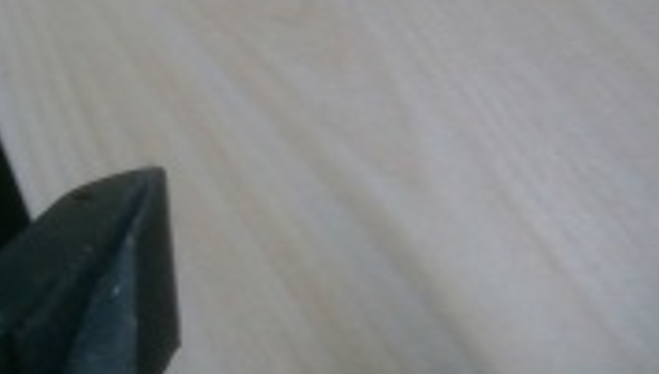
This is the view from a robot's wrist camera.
### From where this photo was taken, how far away is point column 546, row 187 in inches?
5.3 inches

### If you measured straight from point column 631, row 301 to point column 546, row 187 with a ruler, what would you get in inches?
1.0 inches

### ok so point column 342, row 338 and point column 109, row 205, which one is further away from the camera in this shot
point column 342, row 338

### As seen in the photo, which lies farther from the camera: point column 405, row 361 or point column 516, row 27?
point column 516, row 27

### What distance separates point column 109, row 205 from point column 342, row 338 in inches?
2.2 inches

### Judge whether point column 631, row 301 lies more than 9 inches away from the camera.
nope

### In this picture, how far from the camera is point column 46, row 275 in inches?
2.9 inches

